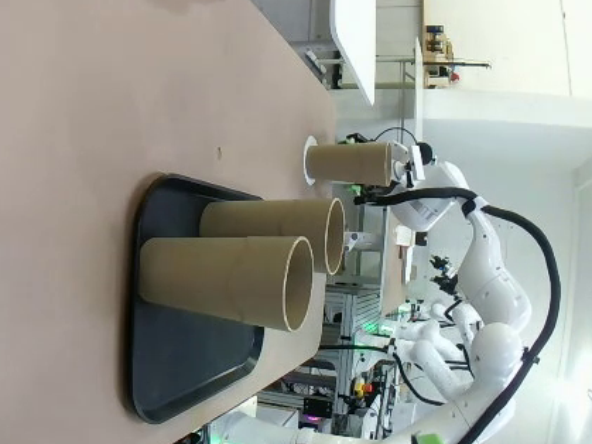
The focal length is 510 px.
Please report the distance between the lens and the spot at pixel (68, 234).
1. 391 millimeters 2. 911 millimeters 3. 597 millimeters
1
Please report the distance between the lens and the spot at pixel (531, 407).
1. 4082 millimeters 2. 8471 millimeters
1
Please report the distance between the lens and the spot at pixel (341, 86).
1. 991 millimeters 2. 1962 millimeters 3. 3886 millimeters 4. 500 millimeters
3
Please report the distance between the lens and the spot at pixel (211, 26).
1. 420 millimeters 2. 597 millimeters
2
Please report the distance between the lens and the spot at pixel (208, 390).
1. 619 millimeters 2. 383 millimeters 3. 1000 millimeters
1
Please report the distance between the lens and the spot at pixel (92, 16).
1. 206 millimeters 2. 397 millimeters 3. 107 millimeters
2
